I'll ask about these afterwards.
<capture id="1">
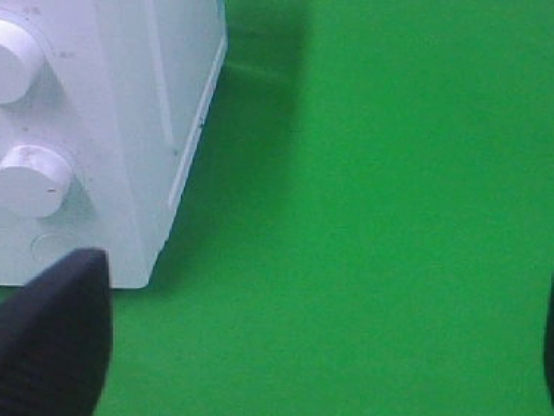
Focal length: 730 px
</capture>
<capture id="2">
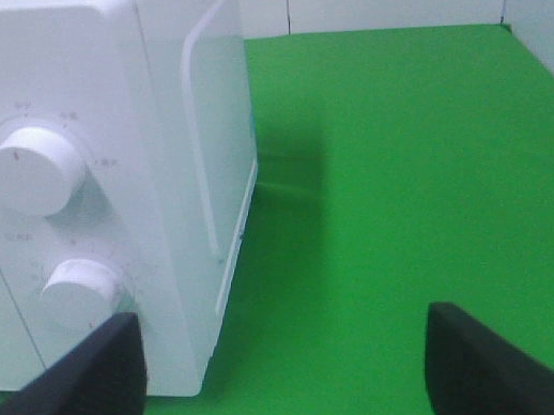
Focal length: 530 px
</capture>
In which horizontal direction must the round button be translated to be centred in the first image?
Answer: right
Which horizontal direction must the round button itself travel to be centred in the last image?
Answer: right
